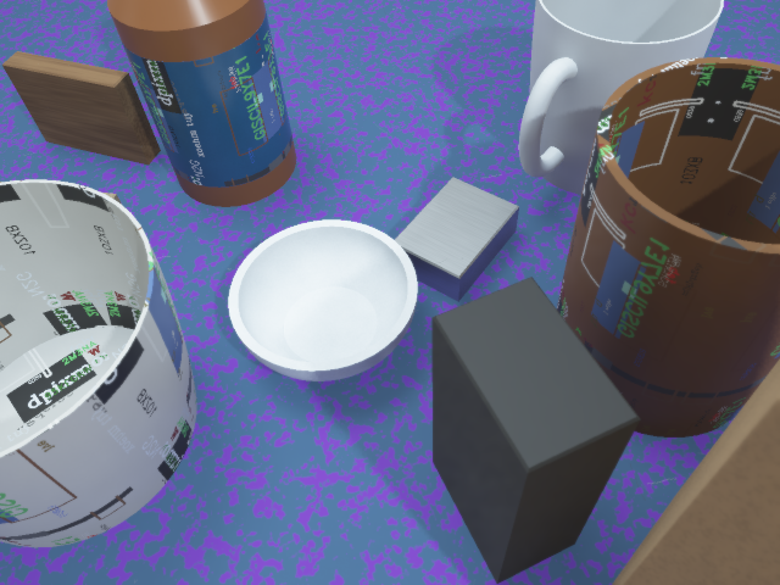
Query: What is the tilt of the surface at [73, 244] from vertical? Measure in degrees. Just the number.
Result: 5
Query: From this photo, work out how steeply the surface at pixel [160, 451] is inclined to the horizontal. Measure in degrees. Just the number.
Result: 82
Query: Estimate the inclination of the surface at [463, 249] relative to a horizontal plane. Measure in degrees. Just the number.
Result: 0
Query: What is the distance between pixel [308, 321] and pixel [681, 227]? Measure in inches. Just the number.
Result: 7.1
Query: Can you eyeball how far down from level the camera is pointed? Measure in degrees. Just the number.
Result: 53
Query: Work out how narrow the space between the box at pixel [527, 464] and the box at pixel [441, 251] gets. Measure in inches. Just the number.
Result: 2.7
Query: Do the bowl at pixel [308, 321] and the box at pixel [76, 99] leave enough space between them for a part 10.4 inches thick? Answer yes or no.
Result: No
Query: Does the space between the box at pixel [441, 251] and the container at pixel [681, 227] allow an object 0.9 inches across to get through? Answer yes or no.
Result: Yes
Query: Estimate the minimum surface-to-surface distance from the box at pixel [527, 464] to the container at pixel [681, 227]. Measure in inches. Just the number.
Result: 1.4
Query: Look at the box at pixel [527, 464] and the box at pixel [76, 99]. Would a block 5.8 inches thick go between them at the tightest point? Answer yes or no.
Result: Yes
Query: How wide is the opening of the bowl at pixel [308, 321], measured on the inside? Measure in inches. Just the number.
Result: 2.9
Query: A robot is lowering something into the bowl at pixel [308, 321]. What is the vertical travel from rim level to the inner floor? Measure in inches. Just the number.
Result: 1.1
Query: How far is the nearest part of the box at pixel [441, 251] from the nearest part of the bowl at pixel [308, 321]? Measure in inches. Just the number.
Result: 0.2
